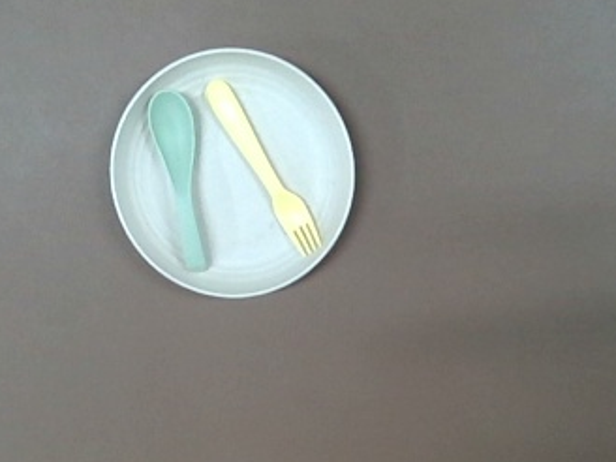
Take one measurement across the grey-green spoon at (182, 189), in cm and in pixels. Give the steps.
Real size ~ 14.8 cm
Opposite edges: (166, 93), (196, 271)
Size in the image = sqrt((196 - 166)**2 + (271 - 93)**2) = 181 px
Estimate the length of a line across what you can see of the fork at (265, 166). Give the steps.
Real size ~ 16.2 cm
Opposite edges: (214, 79), (314, 251)
Size in the image = sqrt((314 - 214)**2 + (251 - 79)**2) = 199 px
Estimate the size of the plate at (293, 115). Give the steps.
Real size ~ 20.3 cm
Opposite edges: (232, 49), (232, 297)
Size in the image = 297 - 49 = 248 px
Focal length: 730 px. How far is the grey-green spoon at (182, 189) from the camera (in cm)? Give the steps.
Depth = focal length * real size / size in the image = 730 * 14.8 / 181 = 59.7 cm
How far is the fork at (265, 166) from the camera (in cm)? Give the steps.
Depth = focal length * real size / size in the image = 730 * 16.2 / 199 = 59.4 cm
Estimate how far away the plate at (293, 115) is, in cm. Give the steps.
Depth = focal length * real size / size in the image = 730 * 20.3 / 248 = 59.8 cm
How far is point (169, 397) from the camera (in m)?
0.66
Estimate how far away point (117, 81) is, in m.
0.60
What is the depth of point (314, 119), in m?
0.60
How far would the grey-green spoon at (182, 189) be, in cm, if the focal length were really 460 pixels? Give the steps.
Depth = focal length * real size / size in the image = 460 * 14.8 / 181 = 37.6 cm
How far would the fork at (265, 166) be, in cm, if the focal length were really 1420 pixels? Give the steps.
Depth = focal length * real size / size in the image = 1420 * 16.2 / 199 = 115.6 cm
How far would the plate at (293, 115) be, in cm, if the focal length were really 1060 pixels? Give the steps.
Depth = focal length * real size / size in the image = 1060 * 20.3 / 248 = 86.8 cm
